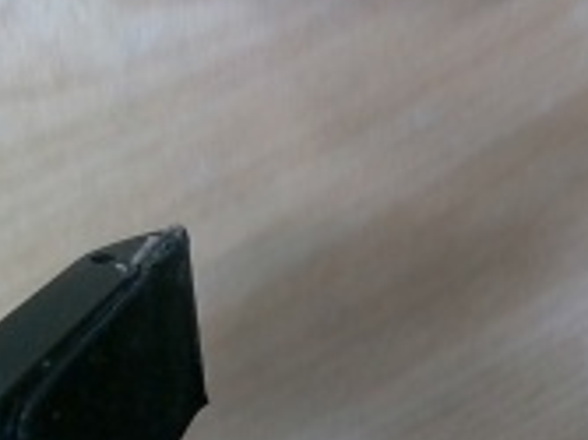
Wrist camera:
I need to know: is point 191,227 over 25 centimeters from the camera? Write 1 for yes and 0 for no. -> 0
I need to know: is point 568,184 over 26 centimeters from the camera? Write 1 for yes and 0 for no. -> 0
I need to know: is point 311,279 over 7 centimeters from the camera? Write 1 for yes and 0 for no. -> 1
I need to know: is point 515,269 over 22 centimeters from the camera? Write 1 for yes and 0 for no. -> 0
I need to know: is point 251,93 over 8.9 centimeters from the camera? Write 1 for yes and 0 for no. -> 1
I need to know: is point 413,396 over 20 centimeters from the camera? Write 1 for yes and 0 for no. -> 0
